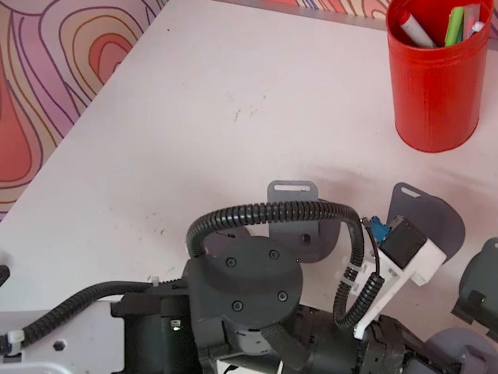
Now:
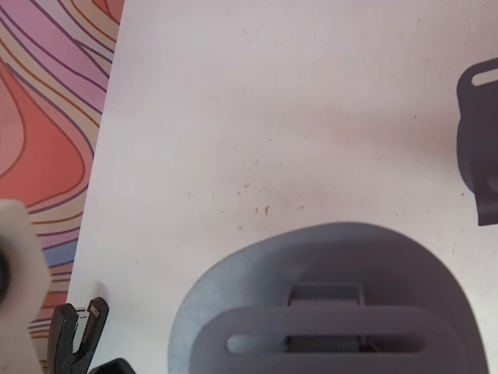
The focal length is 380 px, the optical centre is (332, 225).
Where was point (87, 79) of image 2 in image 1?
[62, 110]
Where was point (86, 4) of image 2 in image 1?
[83, 64]
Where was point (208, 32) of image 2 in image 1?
[164, 115]
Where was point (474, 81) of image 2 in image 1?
[275, 187]
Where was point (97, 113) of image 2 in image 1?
[59, 136]
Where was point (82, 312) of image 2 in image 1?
out of view
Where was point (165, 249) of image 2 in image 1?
[76, 242]
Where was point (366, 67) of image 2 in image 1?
[248, 169]
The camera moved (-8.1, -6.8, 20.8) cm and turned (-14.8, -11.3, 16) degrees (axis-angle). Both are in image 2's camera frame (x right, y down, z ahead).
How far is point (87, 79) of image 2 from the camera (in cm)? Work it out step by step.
Same point in image 1: (62, 110)
Lens distortion: small, but non-square pixels can throw off triangulation
Estimated depth ≈ 54.2 cm
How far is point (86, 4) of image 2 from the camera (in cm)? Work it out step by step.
Same point in image 1: (83, 64)
Lens distortion: small, but non-square pixels can throw off triangulation
Estimated depth ≈ 52.4 cm
